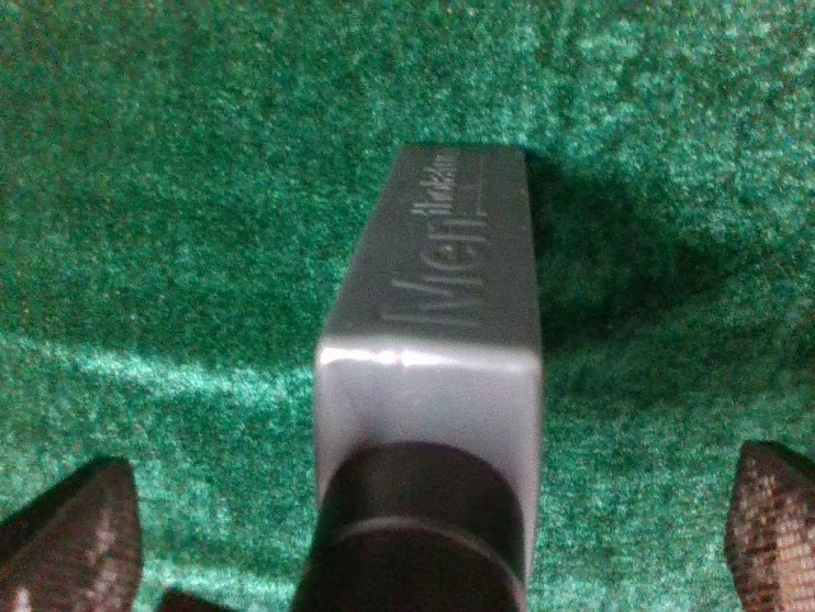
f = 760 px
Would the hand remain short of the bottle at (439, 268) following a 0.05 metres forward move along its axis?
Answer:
Nope.
